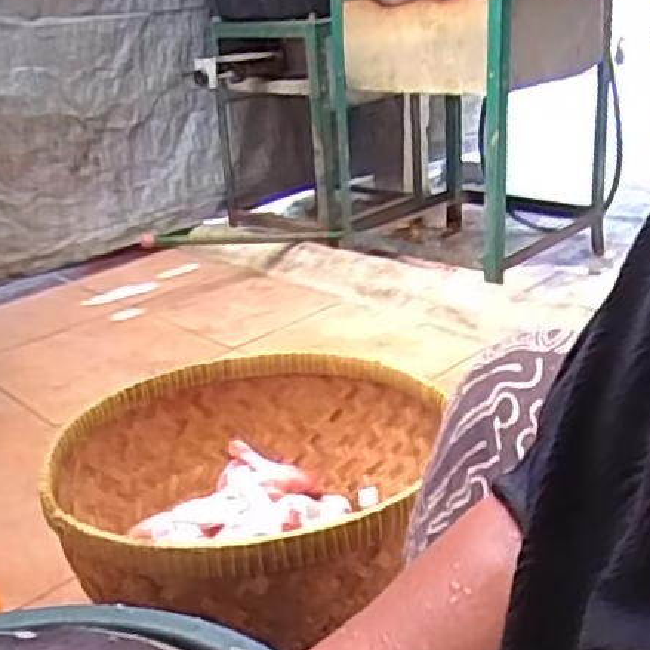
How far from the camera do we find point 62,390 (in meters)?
1.688

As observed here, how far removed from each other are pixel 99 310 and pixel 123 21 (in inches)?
30.15

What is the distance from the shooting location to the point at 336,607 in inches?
29.24

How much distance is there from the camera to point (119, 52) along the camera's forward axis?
2.212 meters

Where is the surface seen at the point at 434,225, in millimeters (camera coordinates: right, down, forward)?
(273, -247, 2158)

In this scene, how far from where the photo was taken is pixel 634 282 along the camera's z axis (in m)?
0.296

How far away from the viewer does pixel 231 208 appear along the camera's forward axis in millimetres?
2557

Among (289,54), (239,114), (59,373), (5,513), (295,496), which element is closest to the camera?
(295,496)

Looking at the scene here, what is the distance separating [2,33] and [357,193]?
0.961 meters

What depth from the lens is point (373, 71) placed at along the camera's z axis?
69.82 inches

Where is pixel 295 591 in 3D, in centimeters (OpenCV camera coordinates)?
(-2.5, 22.7, 72.5)

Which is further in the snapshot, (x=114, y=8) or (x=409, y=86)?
(x=114, y=8)

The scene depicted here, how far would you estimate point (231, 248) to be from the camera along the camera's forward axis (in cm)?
212.0

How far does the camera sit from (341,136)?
7.034 feet

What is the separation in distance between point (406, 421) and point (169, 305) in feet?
3.479

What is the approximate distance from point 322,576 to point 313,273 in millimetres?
1314

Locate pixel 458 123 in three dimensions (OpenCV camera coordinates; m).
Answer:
(0.302, -0.457, 1.976)

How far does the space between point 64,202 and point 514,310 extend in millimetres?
1181

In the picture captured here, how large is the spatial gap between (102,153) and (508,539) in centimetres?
203.3

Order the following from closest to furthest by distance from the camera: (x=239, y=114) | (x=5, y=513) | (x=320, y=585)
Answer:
(x=320, y=585) → (x=5, y=513) → (x=239, y=114)

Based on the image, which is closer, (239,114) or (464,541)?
(464,541)

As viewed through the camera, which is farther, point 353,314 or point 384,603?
point 353,314

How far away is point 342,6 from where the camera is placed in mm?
1846
